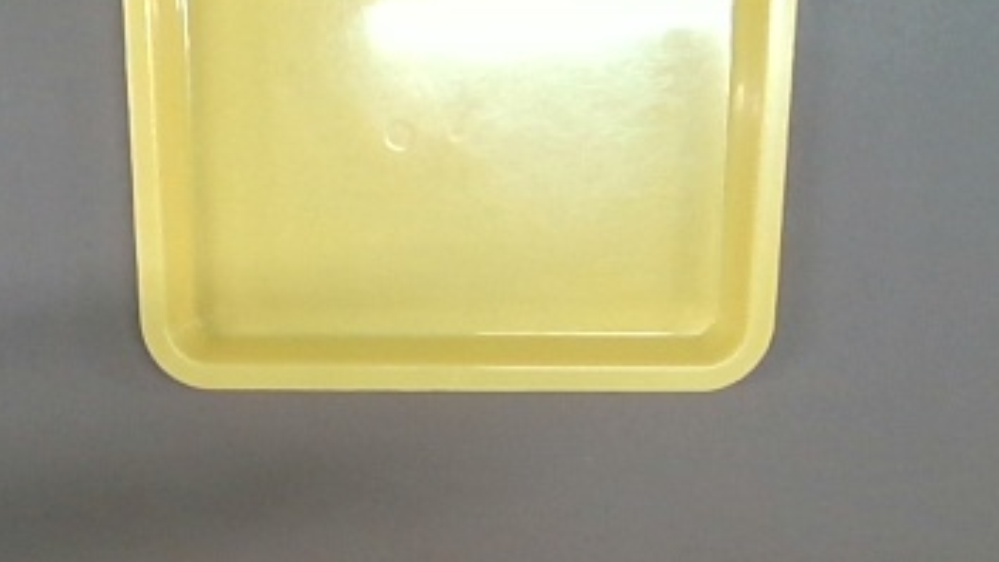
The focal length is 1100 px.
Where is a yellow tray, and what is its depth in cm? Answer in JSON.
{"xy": [461, 100], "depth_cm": 57.5}
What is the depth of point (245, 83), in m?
0.578
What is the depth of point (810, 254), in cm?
58.4
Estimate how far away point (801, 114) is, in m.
0.568
